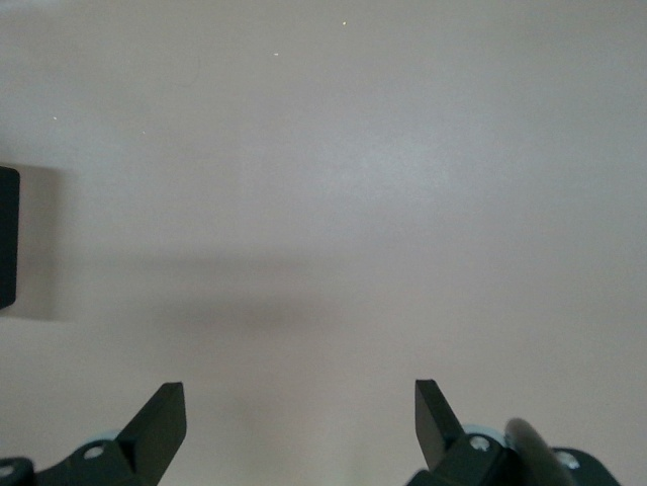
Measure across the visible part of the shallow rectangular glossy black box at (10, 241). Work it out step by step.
Real size ~ 21.7 cm
Edges: (10, 169), (10, 304)
Size in the image = 304 - 169 = 135 px
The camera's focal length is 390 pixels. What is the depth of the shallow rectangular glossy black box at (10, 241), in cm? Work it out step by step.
Distance from the camera = focal length * real size / size in the image = 390 * 21.7 / 135 = 62.7 cm
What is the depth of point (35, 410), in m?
0.667
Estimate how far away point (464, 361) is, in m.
0.652
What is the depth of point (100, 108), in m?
0.610
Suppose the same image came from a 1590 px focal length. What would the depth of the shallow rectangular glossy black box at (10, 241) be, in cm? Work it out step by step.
Distance from the camera = focal length * real size / size in the image = 1590 * 21.7 / 135 = 255.6 cm
